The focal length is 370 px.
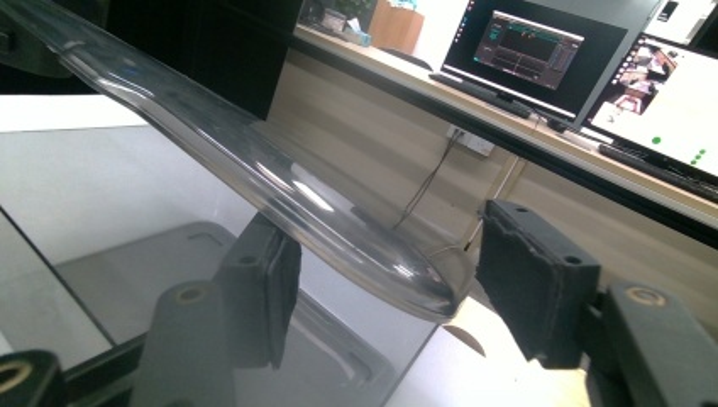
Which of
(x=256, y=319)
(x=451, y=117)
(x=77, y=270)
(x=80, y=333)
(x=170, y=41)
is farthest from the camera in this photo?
(x=170, y=41)

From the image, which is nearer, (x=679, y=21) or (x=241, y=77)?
(x=241, y=77)

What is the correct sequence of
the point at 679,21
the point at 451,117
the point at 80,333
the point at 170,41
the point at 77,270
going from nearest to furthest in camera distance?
the point at 80,333 < the point at 77,270 < the point at 451,117 < the point at 170,41 < the point at 679,21

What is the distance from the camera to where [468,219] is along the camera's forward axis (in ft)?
4.689

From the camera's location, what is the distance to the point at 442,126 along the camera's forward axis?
1.355m

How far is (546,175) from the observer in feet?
4.132

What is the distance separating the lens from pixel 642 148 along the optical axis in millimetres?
1336

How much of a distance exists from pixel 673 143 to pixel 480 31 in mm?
826

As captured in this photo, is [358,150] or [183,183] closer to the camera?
[183,183]

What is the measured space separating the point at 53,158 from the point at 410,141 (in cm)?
129.5

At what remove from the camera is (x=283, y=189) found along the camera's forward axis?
8.5 centimetres

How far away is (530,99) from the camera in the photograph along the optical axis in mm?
1514

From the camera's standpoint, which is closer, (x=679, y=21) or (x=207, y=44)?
(x=207, y=44)

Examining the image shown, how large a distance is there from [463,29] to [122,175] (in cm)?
162.2

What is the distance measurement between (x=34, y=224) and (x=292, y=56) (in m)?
1.514

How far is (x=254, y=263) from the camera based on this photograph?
69 millimetres

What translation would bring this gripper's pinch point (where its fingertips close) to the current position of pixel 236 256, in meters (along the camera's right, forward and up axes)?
(-0.033, -0.041, -0.004)

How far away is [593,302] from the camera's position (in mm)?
69

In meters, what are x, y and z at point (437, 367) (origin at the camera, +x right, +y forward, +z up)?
(0.061, 0.280, -0.125)

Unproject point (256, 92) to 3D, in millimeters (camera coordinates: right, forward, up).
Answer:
(-365, 1319, 395)

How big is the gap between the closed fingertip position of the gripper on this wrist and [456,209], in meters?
1.373

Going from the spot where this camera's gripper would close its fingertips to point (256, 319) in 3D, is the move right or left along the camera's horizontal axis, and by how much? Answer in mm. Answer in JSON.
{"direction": "left", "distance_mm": 28}

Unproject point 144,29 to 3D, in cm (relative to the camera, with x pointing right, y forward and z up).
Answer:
(-70.7, 120.9, 57.3)

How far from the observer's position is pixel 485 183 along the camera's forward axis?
1.355 meters

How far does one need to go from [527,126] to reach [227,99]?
1084 mm

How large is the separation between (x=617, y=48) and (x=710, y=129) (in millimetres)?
408

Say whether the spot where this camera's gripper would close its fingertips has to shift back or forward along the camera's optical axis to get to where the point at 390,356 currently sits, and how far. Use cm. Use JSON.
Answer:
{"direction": "forward", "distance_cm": 16.1}
